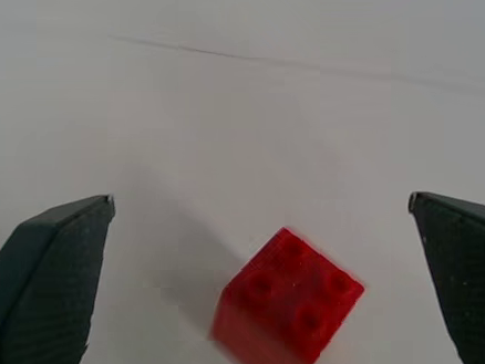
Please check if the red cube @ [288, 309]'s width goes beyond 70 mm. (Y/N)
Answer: N
